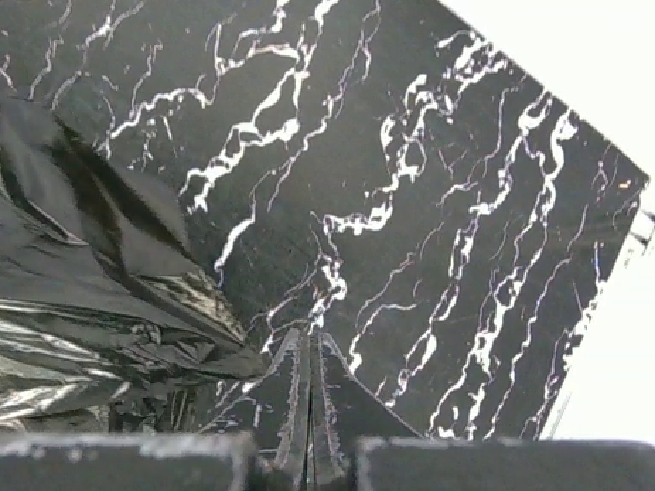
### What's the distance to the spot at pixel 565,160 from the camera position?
557 millimetres

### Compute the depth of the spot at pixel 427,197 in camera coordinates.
503 millimetres

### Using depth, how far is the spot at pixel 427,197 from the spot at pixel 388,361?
151 millimetres

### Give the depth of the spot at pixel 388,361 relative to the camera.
481 millimetres

